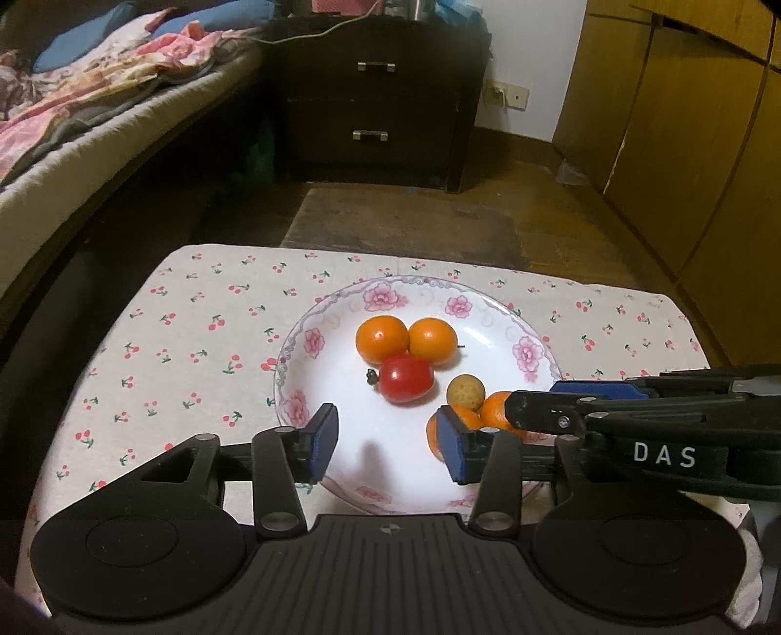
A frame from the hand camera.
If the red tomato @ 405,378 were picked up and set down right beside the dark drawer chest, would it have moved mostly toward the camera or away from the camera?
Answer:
Away from the camera
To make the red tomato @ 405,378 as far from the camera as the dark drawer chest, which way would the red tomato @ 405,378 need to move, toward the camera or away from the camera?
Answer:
Away from the camera
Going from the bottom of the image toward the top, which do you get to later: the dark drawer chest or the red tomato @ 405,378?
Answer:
The dark drawer chest
